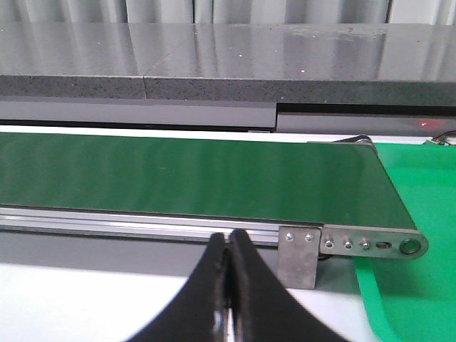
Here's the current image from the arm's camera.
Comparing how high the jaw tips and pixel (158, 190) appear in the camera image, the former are lower.
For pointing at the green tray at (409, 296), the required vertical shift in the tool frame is down.
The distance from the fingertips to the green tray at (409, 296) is 26 centimetres.
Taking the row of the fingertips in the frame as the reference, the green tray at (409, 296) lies below it.
